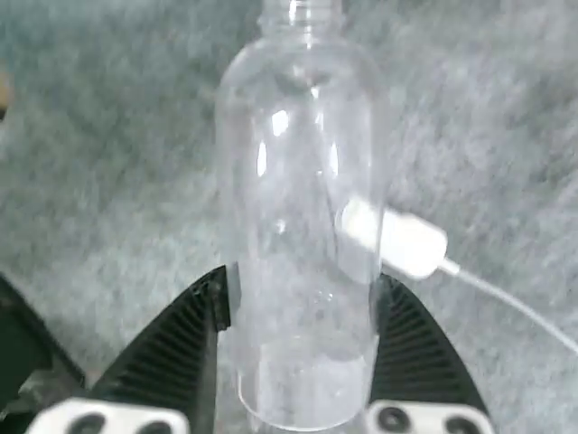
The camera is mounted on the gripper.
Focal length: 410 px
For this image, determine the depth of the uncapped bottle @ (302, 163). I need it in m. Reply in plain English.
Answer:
The uncapped bottle @ (302, 163) sits 0.13 m from the camera.
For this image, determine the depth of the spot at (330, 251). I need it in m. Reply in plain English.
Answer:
The spot at (330, 251) sits 0.13 m from the camera.
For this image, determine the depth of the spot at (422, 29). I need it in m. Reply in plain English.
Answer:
The spot at (422, 29) sits 0.14 m from the camera.
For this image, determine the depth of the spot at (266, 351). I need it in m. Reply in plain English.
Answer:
The spot at (266, 351) sits 0.14 m from the camera.
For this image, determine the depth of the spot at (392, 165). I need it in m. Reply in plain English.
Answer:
The spot at (392, 165) sits 0.16 m from the camera.
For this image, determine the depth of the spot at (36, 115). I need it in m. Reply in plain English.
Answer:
The spot at (36, 115) sits 0.16 m from the camera.
